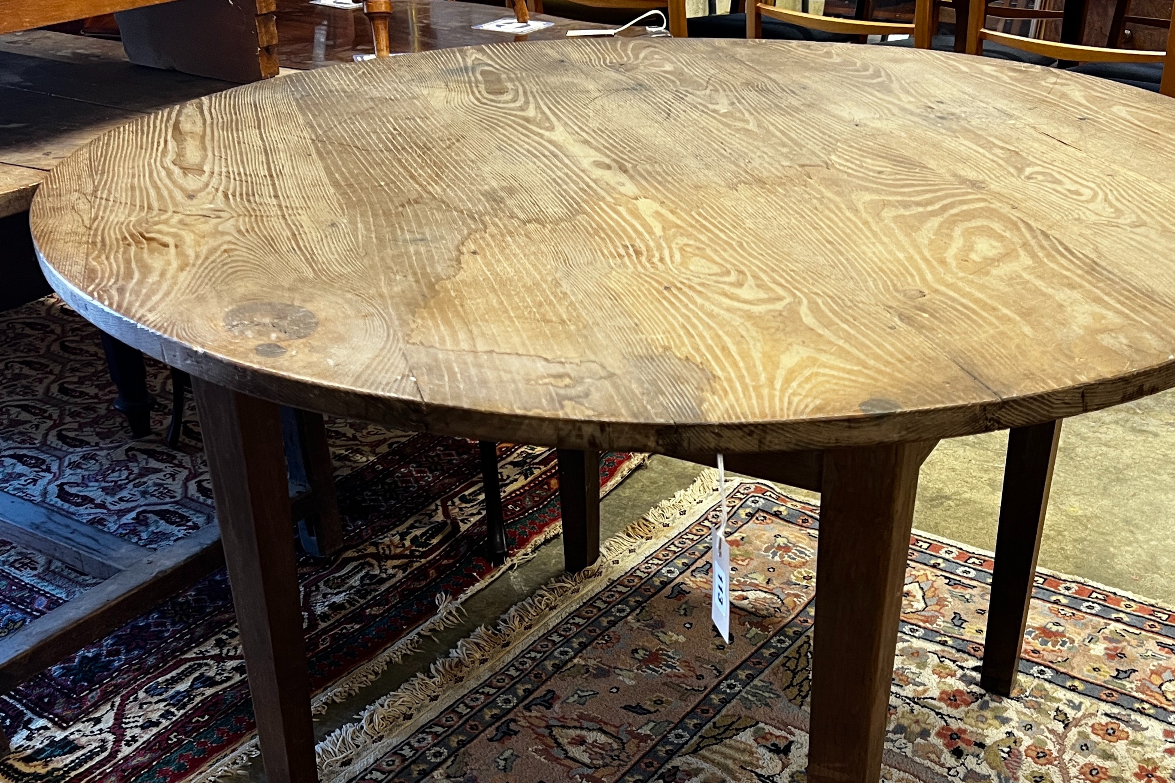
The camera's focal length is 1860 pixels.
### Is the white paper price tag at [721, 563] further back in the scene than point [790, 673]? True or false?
False

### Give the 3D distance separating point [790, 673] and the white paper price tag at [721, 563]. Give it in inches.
24 in

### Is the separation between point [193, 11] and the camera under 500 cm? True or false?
True

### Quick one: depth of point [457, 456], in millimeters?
2585 mm

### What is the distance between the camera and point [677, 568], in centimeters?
229 cm

